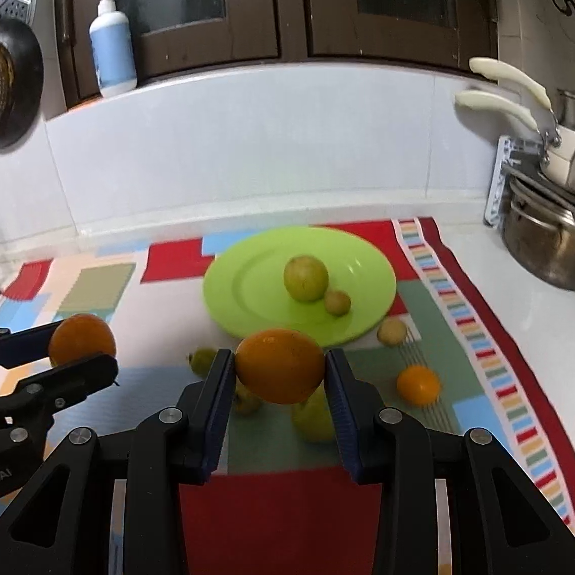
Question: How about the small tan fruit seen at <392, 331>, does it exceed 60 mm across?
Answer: nope

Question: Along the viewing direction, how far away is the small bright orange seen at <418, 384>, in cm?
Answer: 21.9 cm

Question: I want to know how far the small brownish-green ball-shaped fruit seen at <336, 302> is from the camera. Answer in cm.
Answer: 30.7 cm

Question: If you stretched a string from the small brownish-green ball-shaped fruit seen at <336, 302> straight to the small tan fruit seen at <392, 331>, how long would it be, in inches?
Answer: 2.5 in

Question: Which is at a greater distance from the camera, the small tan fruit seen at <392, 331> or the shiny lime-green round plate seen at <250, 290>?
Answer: the shiny lime-green round plate

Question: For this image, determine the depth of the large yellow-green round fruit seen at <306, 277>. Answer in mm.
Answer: 316 mm

